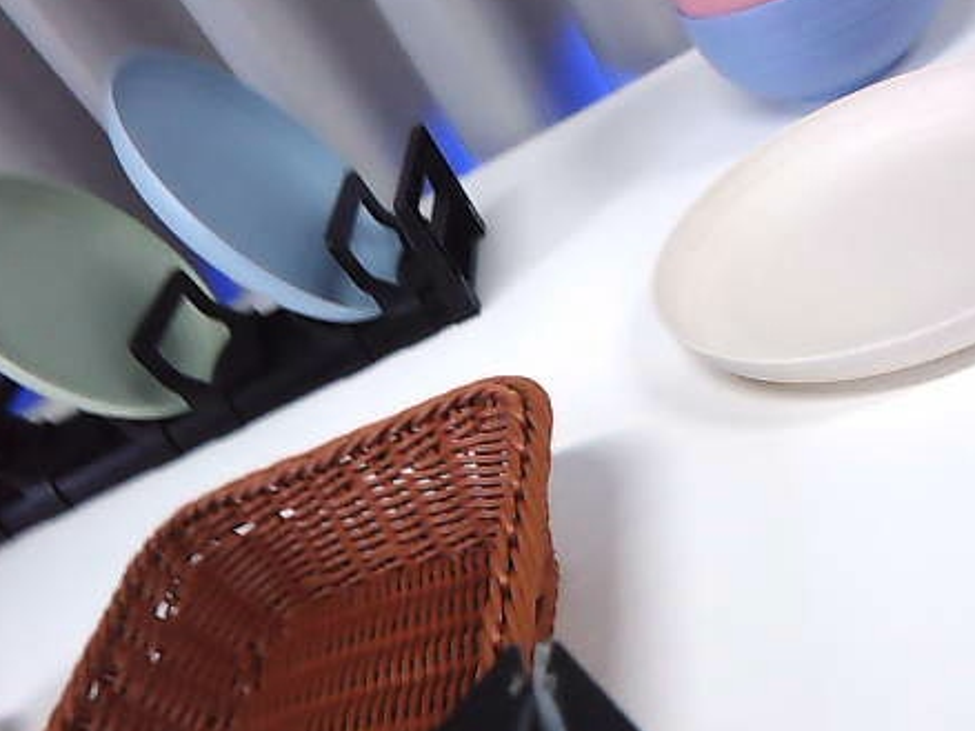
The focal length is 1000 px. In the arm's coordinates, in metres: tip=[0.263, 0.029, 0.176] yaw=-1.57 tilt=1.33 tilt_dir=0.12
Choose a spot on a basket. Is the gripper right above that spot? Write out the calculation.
Basket: pixel (318, 609)
Where the gripper would land: below the image
Offset right in the image ~ -0.169 m
Offset up in the image ~ 0.217 m
Image right, in the arm's axes = (cos(yaw), sin(yaw)) = (cos(-1.57), sin(-1.57)) = (0.001, -1.000)
Image up, in the arm's axes = (-sin(yaw), cos(yaw)) = (1.000, 0.001)
Move = offset right * image right + offset up * image up = -0.169 * (0.001, -1.000) + 0.217 * (1.000, 0.001) = (0.217, 0.169) m
Target = tip + move = (0.263, 0.029) + (0.217, 0.169) = (0.480, 0.198) m
Length of the move = sqrt(0.217**2 + 0.169**2) = 0.275 m
Lined up (within 0.02 m)? 0.275 >= 0.02, so no
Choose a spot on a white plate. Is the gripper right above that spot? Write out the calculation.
White plate: pixel (933, 205)
Where the gripper would land: below the image
Offset right in the image ~ 0.128 m
Offset up in the image ~ 0.326 m
Image right, in the arm's axes = (cos(yaw), sin(yaw)) = (cos(-1.57), sin(-1.57)) = (0.001, -1.000)
Image up, in the arm's axes = (-sin(yaw), cos(yaw)) = (1.000, 0.001)
Move = offset right * image right + offset up * image up = 0.128 * (0.001, -1.000) + 0.326 * (1.000, 0.001) = (0.326, -0.128) m
Target = tip + move = (0.263, 0.029) + (0.326, -0.128) = (0.589, -0.099) m
Length of the move = sqrt(0.326**2 + (-0.128)**2) = 0.350 m
Lined up (within 0.02 m)? 0.350 >= 0.02, so no
